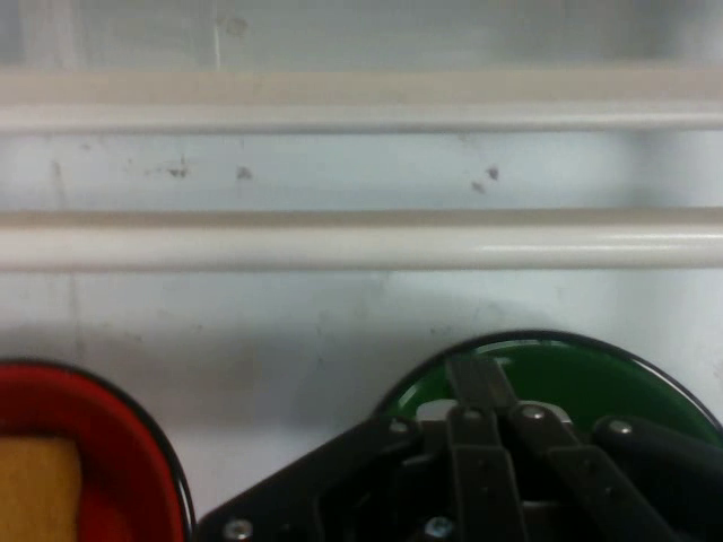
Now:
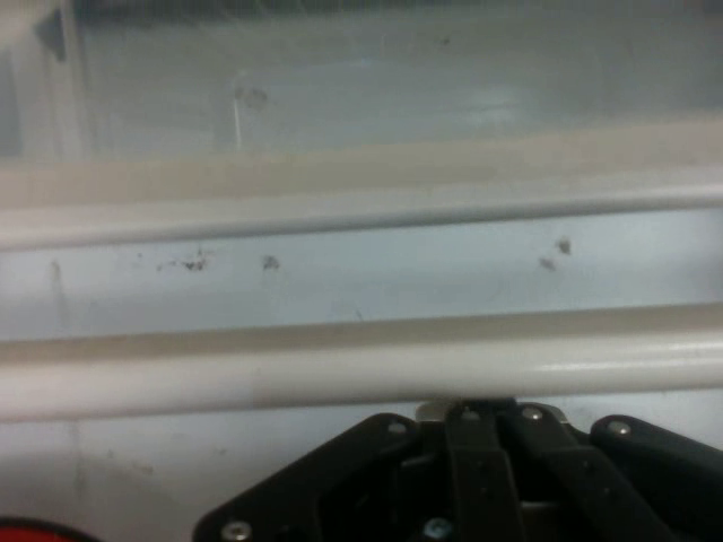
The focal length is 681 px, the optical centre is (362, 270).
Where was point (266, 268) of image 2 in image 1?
[239, 177]
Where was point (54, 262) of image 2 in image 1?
[55, 162]
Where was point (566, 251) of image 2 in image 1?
[494, 177]
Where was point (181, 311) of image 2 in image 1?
[166, 210]
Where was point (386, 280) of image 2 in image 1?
[343, 193]
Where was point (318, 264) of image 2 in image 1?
[285, 177]
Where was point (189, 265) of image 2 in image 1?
[173, 172]
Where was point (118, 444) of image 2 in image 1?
[111, 317]
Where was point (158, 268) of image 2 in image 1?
[147, 172]
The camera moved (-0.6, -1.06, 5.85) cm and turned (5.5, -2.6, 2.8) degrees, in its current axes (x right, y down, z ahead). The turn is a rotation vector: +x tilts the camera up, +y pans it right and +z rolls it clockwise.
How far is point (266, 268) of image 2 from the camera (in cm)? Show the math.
In image 1: (239, 177)
Lens distortion: small
With the camera's turn undone = (239, 177) rotated by (-5.5, 2.6, -2.8) degrees = (269, 249)
Disparity in y = 249 - 268 = -19 px
Pixels from centre = 249 - 270 = -21 px
Depth = (focal length × move down - pixels from centre × move ahead) / disparity = (681 × (-1.06) - (-21) × 5.85) / (-19) = (-721.86 - (-122.85)) / (-19) = -599.01 / (-19) = 31.5 cm
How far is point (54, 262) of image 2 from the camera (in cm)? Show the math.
In image 1: (55, 162)
Lens distortion: small
With the camera's turn undone = (55, 162) rotated by (-5.5, 2.6, -2.8) degrees = (91, 244)
Disparity in x = 91 - 54 = 37 px
Pixels from centre = 91 - 362 = -271 px
Depth = (focal length × move right - pixels from centre × move ahead) / disparity = (681 × (-0.6) - (-271) × 5.85) / 37 = (-408.6 - (-1585.35)) / 37 = 1176.75 / 37 = 31.8 cm
